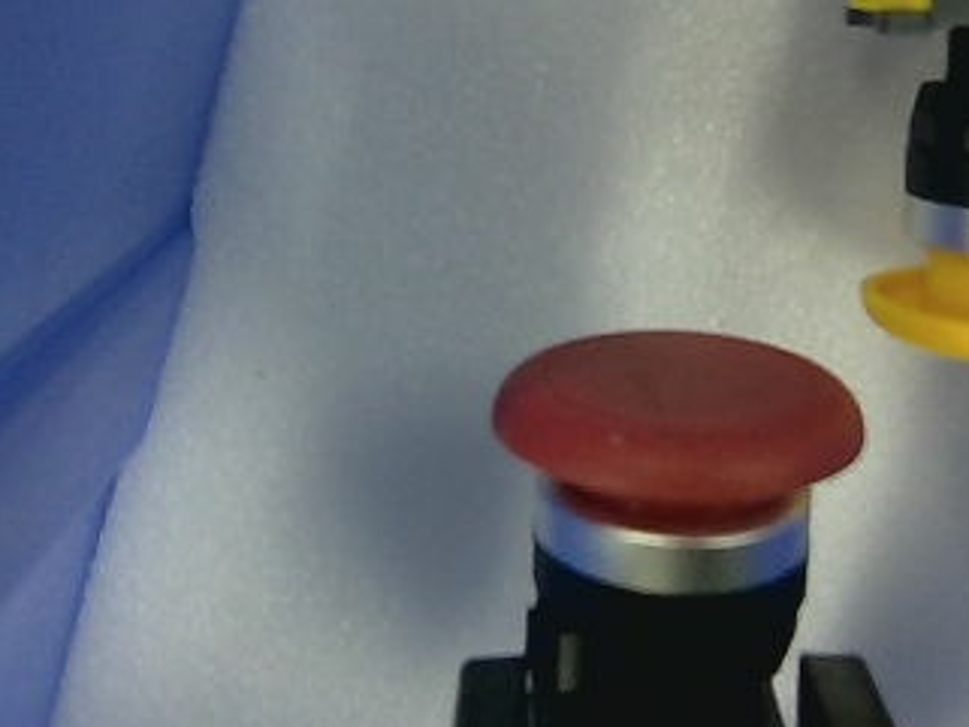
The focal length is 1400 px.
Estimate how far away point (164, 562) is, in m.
0.202
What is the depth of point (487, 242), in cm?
19.1
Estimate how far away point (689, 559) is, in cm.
13.7
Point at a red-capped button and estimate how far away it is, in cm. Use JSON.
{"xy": [668, 429], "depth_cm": 14.0}
